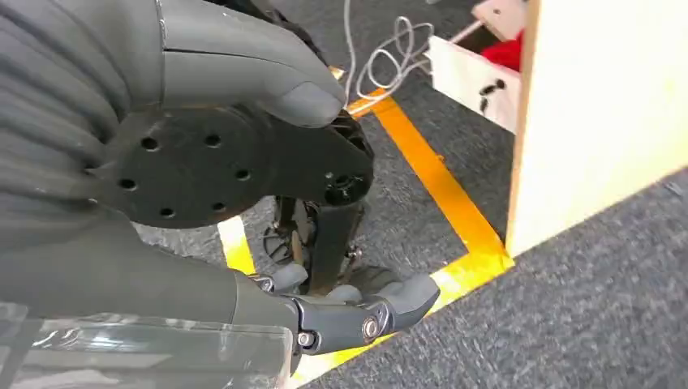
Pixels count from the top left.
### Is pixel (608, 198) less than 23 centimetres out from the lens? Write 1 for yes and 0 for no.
0

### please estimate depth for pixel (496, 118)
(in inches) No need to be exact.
Roughly 29 inches from the viewpoint.

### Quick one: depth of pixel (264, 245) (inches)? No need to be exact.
Its depth is about 30 inches.

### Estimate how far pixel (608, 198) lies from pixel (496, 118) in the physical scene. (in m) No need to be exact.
They're about 0.27 metres apart.

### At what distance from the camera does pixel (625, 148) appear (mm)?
Maybe 437 millimetres.

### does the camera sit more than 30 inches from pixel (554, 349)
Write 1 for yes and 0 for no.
0

